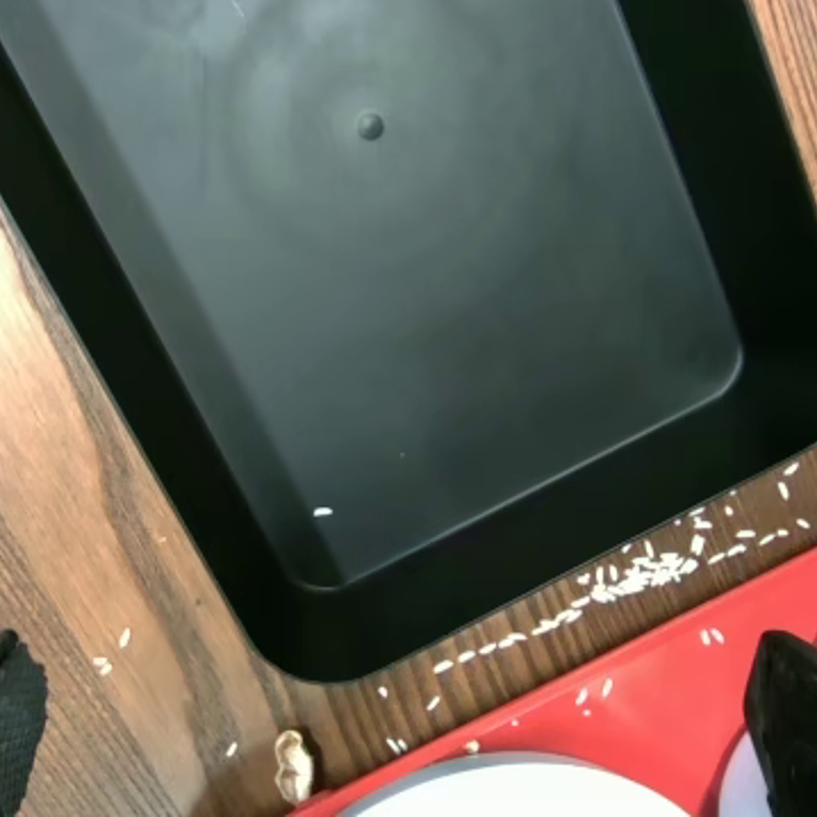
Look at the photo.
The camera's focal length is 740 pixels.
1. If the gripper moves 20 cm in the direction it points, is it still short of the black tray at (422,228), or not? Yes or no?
no
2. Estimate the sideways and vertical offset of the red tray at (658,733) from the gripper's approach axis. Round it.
right: 9 cm; down: 15 cm
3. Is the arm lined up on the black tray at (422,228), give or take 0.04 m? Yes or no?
yes
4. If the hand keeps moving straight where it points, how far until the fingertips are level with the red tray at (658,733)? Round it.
11 cm
